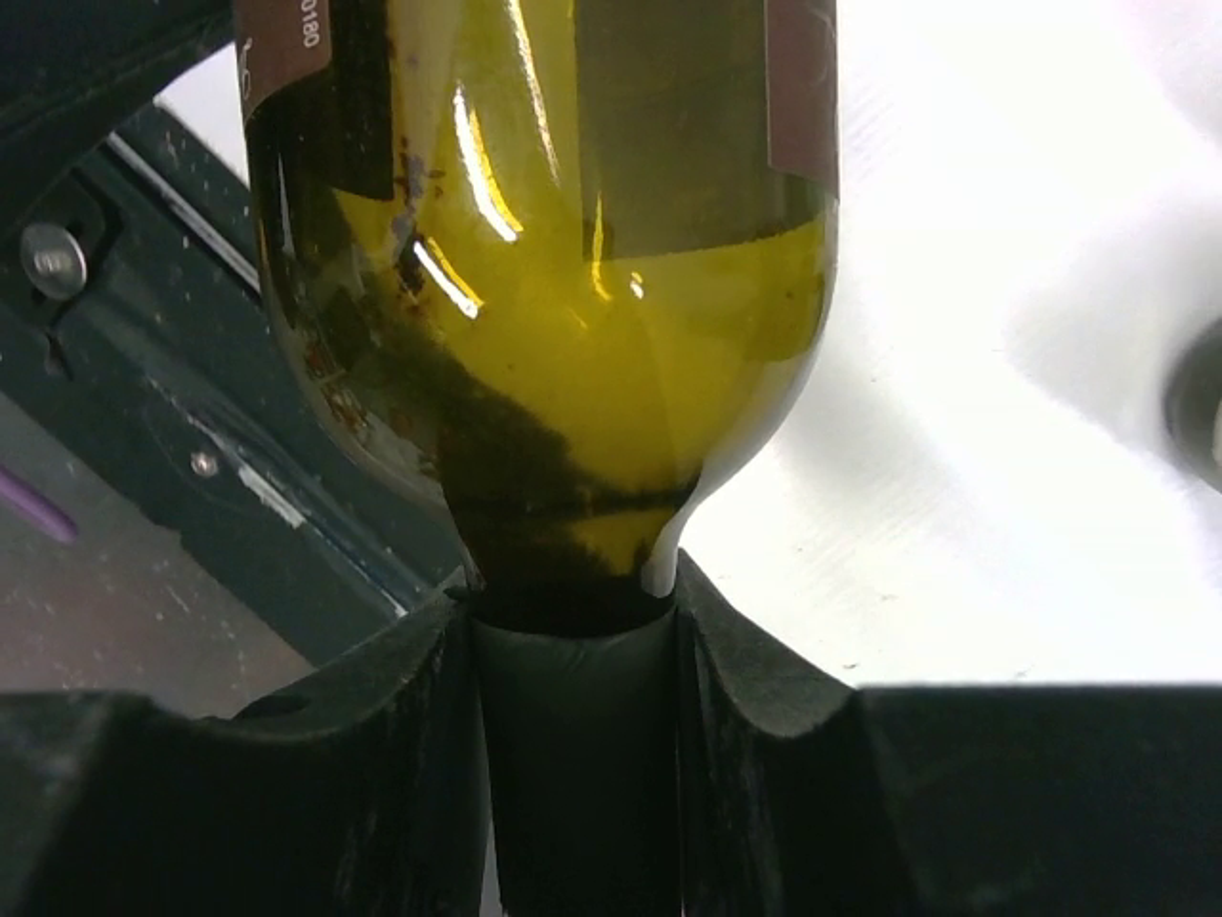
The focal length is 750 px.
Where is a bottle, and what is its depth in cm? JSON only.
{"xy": [545, 218], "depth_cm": 7.7}
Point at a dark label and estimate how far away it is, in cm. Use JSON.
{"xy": [281, 33], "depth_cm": 8.1}
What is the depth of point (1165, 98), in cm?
22.9
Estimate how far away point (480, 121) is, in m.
0.075
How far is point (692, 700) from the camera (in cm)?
10.0
